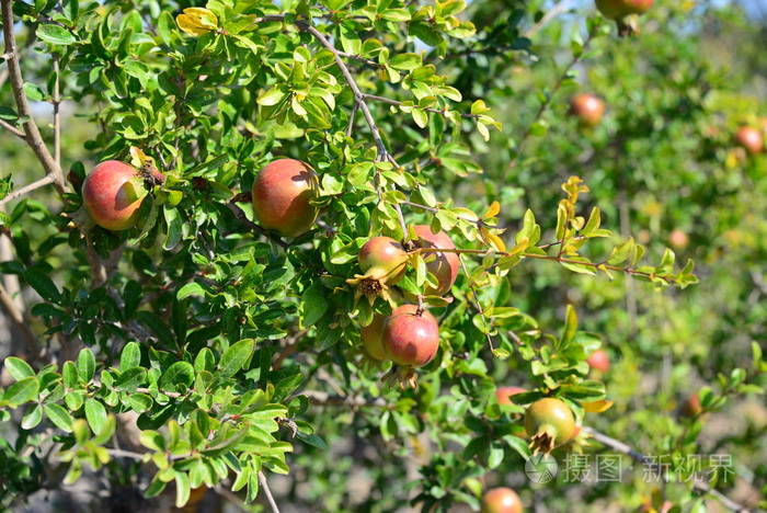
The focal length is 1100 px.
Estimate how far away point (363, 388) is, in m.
1.376
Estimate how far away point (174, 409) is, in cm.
102.0
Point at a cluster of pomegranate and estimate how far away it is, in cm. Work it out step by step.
Location: (407, 318)
Edge pixels: (399, 364), (413, 227)
Span in the image = sqrt((413 - 399)**2 + (364 - 227)**2) = 138 px
Actual span ~ 12.5 cm
Distance = focal length * actual span / span in the image = 1100 * 12.5 / 138 = 99.6 cm
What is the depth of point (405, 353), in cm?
99.3
